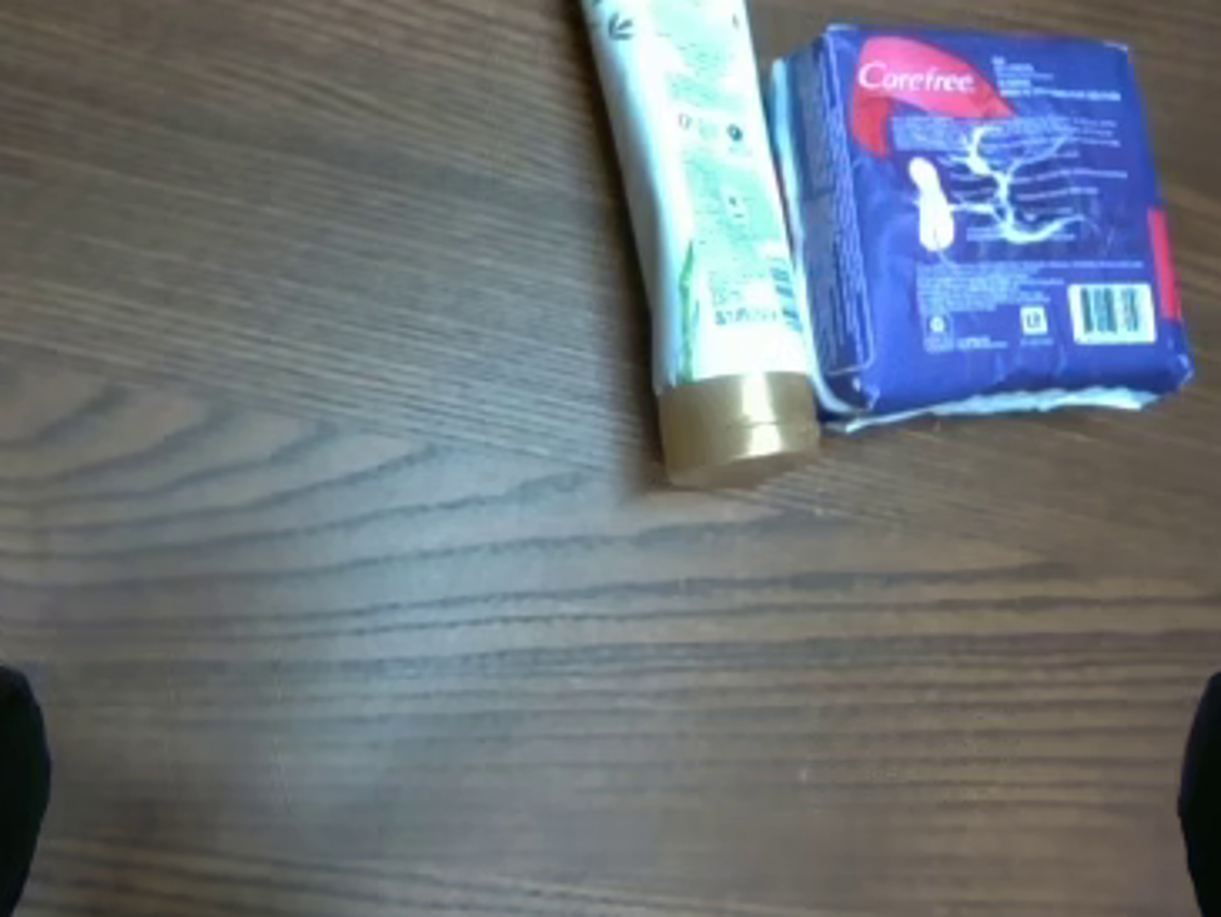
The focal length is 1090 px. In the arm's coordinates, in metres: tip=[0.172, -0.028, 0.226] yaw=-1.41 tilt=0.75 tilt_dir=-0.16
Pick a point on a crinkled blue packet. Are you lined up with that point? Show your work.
Crinkled blue packet: pixel (975, 212)
Where the gripper would land if lowered vertically: (359, 652)
Error right in the image ≈ 0.177 m
Error up in the image ≈ 0.134 m
Image right, in the arm's axes = (cos(yaw), sin(yaw)) = (cos(-1.41), sin(-1.41)) = (0.160, -0.987)
Image up, in the arm's axes = (-sin(yaw), cos(yaw)) = (0.987, 0.160)
Move = error right × image right + error up × image up = 0.177 × (0.160, -0.987) + 0.134 × (0.987, 0.160) = (0.161, -0.153) m
Goal = tip + move = (0.172, -0.028) + (0.161, -0.153) = (0.333, -0.181) m
Length of the move = √(0.161² + (-0.153)²) = 0.222 m
Lined up (within 0.02 m)? 0.222 ≥ 0.02, so no
